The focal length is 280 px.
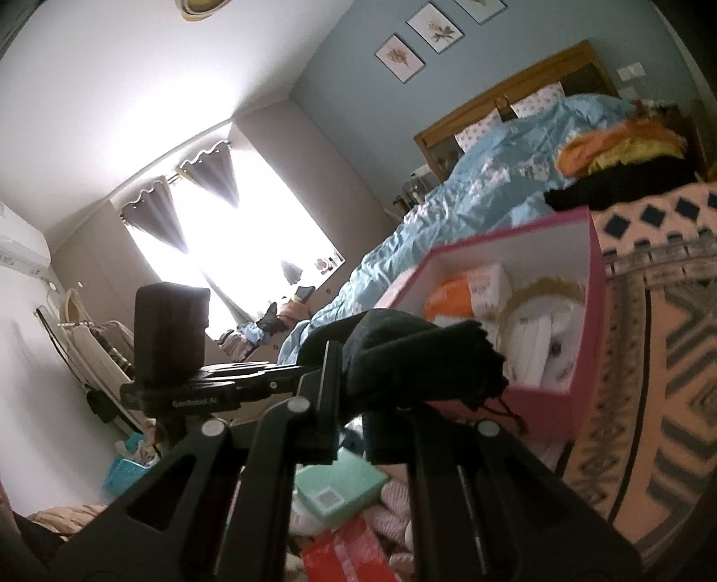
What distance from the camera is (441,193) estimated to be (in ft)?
5.579

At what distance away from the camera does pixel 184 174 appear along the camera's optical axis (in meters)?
2.278

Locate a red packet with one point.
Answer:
(344,554)

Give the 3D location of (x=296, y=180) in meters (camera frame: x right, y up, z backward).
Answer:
(-0.510, 0.997, -2.589)

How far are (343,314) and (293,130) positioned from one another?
2.402 metres

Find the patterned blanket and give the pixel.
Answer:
(663, 403)

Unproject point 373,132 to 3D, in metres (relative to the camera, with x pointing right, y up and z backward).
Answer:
(0.250, 1.458, -2.431)

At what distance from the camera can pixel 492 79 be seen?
1.388 meters

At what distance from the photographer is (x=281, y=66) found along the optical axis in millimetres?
1978

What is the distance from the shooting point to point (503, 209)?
855 millimetres

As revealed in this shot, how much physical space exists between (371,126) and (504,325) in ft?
8.549

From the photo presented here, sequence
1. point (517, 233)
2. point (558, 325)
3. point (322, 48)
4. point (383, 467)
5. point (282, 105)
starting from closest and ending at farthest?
point (558, 325)
point (383, 467)
point (517, 233)
point (322, 48)
point (282, 105)

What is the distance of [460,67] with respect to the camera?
1.469m

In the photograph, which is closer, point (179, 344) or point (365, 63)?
point (179, 344)

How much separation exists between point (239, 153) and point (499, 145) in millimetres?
2506

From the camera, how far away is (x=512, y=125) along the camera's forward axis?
1.213 m

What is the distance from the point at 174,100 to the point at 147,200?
3.550 feet

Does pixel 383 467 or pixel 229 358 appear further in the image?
pixel 229 358

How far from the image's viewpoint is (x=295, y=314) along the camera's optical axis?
91.81 inches

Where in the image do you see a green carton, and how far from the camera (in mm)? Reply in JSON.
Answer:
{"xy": [341, 492], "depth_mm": 246}
